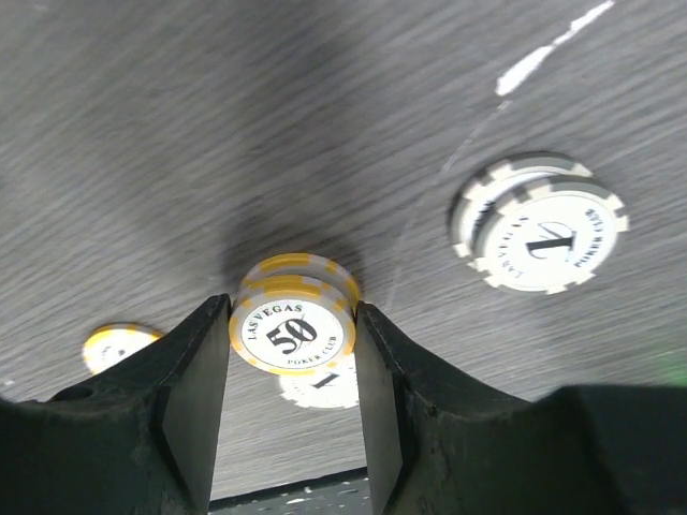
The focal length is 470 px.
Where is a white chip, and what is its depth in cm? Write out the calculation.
Position in the image: (555, 222)
Edges: (511, 287), (586, 179)
Span in pixels = √((586 − 511)² + (287 − 179)²) = 131 px
Physical span ≈ 3.7 cm
Depth = focal length × physical span / span in pixels = 470 × 3.7 / 131 = 13.3 cm
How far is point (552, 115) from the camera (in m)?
0.112
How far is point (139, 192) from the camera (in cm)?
13.3
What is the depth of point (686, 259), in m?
0.136
